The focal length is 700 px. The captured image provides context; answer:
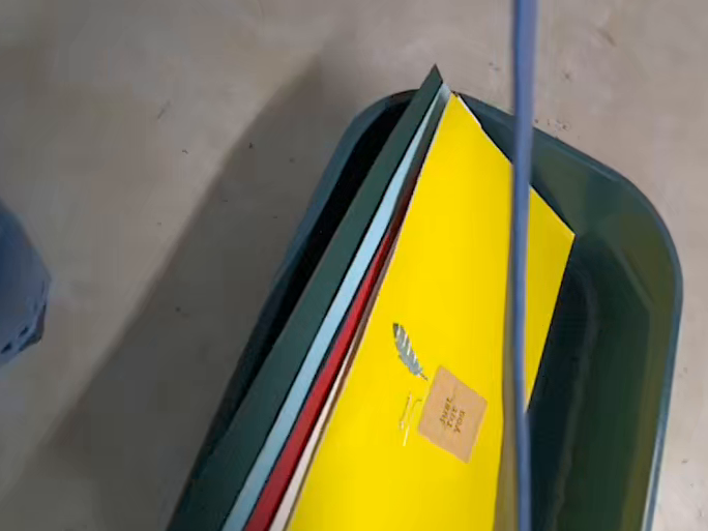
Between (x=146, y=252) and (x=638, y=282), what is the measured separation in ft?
0.730

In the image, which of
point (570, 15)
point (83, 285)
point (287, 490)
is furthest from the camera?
point (570, 15)

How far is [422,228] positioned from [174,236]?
0.403ft

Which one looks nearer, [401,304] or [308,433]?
[308,433]

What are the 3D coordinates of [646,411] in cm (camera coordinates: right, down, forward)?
(12.5, 5.9, 28.0)

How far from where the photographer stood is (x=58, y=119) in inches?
13.63

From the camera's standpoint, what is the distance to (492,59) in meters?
0.403

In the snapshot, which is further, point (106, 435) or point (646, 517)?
point (106, 435)

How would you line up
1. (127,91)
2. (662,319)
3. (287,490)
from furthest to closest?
1. (127,91)
2. (662,319)
3. (287,490)

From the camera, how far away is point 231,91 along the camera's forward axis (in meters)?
0.366

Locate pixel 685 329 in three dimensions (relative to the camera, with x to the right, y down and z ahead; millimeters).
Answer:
(188, 35, 366)

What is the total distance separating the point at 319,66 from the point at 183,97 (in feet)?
0.225

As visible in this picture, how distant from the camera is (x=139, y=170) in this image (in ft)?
1.131

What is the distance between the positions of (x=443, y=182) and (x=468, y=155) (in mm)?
19

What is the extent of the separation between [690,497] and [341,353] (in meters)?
0.214

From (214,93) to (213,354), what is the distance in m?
0.122

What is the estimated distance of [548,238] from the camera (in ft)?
1.080

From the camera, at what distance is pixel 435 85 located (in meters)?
0.277

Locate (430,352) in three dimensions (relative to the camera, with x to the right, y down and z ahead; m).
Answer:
(0.031, 0.031, 0.269)

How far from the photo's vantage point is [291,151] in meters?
0.360

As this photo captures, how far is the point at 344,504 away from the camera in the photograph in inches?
9.53

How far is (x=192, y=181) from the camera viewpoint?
34.7 cm

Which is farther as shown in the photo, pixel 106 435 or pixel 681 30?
pixel 681 30
